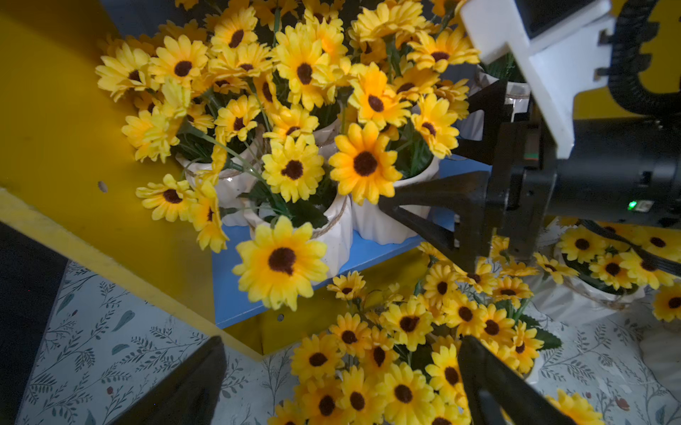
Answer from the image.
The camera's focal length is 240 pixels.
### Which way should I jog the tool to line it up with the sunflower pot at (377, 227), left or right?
right

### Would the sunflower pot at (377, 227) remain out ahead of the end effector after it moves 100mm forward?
yes

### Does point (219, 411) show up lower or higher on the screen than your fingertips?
lower

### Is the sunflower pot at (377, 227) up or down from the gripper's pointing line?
down

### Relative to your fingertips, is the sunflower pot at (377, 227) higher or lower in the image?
higher

